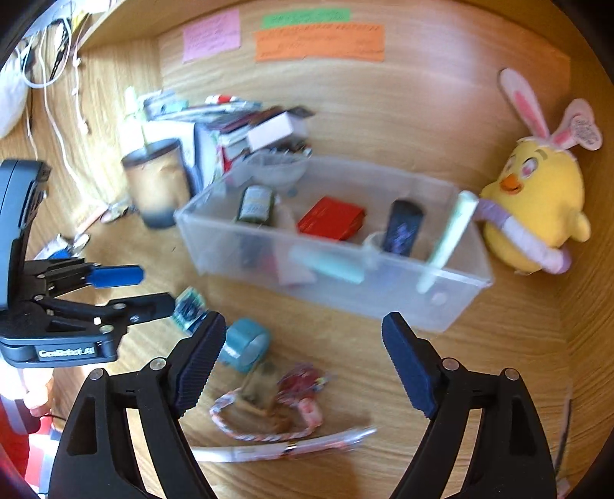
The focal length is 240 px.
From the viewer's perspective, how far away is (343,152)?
36.2 centimetres

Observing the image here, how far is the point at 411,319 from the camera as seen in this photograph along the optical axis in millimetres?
182

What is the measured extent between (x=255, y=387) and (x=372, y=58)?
0.408 m

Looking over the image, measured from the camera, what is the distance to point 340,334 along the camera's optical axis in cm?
18.7

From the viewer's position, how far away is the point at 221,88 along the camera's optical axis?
35.2 cm

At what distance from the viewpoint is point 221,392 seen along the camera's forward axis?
5.88 inches

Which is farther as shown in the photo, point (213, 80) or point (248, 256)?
point (213, 80)

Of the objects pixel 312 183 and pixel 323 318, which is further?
pixel 312 183

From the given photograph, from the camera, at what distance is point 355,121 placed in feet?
1.053

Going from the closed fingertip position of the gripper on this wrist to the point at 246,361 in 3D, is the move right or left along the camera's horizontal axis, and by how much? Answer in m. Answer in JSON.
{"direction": "left", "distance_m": 0.039}

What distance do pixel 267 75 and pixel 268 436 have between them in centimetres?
46.5

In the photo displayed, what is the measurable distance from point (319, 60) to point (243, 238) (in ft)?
1.013

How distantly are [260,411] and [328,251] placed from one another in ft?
0.382

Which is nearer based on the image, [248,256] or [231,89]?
[248,256]

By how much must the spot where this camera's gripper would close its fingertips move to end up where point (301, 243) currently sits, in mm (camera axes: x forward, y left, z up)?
(31, 2, 44)

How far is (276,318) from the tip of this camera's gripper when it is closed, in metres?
0.077

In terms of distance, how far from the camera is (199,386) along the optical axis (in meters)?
0.071

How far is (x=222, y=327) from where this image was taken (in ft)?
0.332

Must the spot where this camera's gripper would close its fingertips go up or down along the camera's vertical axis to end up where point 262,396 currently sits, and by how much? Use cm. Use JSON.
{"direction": "down", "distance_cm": 5.6}

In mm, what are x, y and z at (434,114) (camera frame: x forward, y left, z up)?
(264, -193, 205)

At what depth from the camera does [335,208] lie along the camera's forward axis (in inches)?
10.64

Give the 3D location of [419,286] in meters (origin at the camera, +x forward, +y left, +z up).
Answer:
(0.151, -0.082, -0.022)

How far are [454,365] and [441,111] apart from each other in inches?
13.61

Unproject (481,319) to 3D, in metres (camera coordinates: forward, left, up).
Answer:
(0.183, -0.180, -0.065)

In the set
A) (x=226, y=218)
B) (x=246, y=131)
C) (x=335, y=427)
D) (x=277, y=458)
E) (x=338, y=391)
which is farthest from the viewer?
(x=246, y=131)

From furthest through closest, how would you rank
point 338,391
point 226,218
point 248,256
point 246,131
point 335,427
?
point 246,131
point 226,218
point 248,256
point 338,391
point 335,427

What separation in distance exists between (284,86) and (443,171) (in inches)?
11.56
